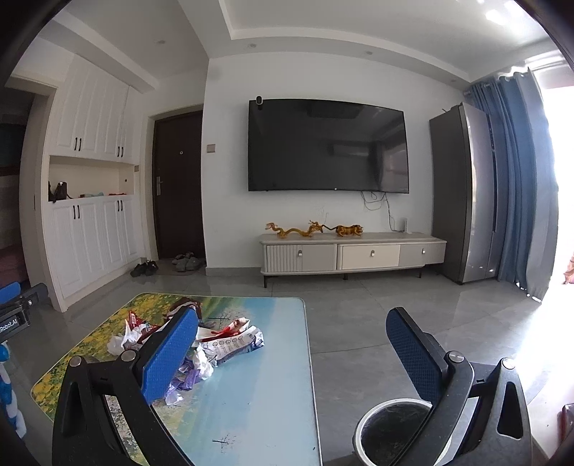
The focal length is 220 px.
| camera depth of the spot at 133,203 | 7.3 ft. |
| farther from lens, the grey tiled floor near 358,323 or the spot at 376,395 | The grey tiled floor near 358,323. |
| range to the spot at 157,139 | 7.6 ft. |
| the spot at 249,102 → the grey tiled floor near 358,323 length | 6.5 ft. |
